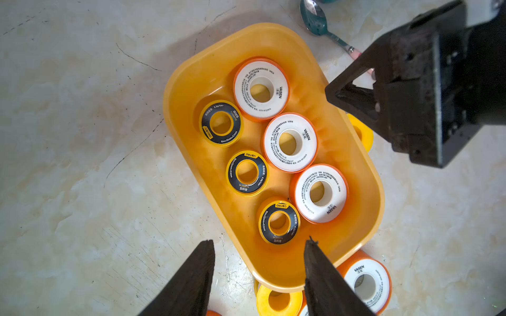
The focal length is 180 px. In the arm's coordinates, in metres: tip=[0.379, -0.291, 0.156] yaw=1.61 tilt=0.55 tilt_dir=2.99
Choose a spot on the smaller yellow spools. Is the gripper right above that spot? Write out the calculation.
Smaller yellow spools: at (248, 188)
Spot straight below the gripper: (242, 202)
Gap right in the picture ≈ 0.006 m
Gap up in the picture ≈ 0.019 m
Picture right, in the arm's axes = (cos(yaw), sin(yaw)) = (cos(1.61), sin(1.61)) = (-0.039, 0.999)
Picture up, in the arm's axes = (-sin(yaw), cos(yaw)) = (-0.999, -0.039)
Move = gap right × picture right + gap up × picture up = 0.006 × (-0.039, 0.999) + 0.019 × (-0.999, -0.039) = (-0.019, 0.005) m
New position = tip + move = (0.379, -0.291) + (-0.019, 0.005) = (0.360, -0.286) m
Distance to move = √((-0.019)² + 0.005²) = 0.01965 m
Lined up (within 0.02 m)? 0.01965 < 0.02, so yes
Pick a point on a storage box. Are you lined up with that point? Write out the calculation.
Storage box: at (185, 90)
Spot straight below the gripper: (242, 202)
Gap right in the picture ≈ -0.062 m
Gap up in the picture ≈ 0.120 m
Picture right, in the arm's axes = (cos(yaw), sin(yaw)) = (cos(1.61), sin(1.61)) = (-0.039, 0.999)
Picture up, in the arm's axes = (-sin(yaw), cos(yaw)) = (-0.999, -0.039)
Move = gap right × picture right + gap up × picture up = -0.062 × (-0.039, 0.999) + 0.120 × (-0.999, -0.039) = (-0.117, -0.067) m
New position = tip + move = (0.379, -0.291) + (-0.117, -0.067) = (0.262, -0.358) m
Distance to move = √((-0.117)² + (-0.067)²) = 0.135 m
Lined up (within 0.02 m)? 0.135 ≥ 0.02, so no
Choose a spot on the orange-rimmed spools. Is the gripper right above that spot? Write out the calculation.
Orange-rimmed spools: at (306, 136)
Spot straight below the gripper: (242, 202)
Gap right in the picture ≈ 0.078 m
Gap up in the picture ≈ 0.078 m
Picture right, in the arm's axes = (cos(yaw), sin(yaw)) = (cos(1.61), sin(1.61)) = (-0.039, 0.999)
Picture up, in the arm's axes = (-sin(yaw), cos(yaw)) = (-0.999, -0.039)
Move = gap right × picture right + gap up × picture up = 0.078 × (-0.039, 0.999) + 0.078 × (-0.999, -0.039) = (-0.081, 0.075) m
New position = tip + move = (0.379, -0.291) + (-0.081, 0.075) = (0.298, -0.216) m
Distance to move = √((-0.081)² + 0.075²) = 0.110 m
Lined up (within 0.02 m)? 0.110 ≥ 0.02, so no
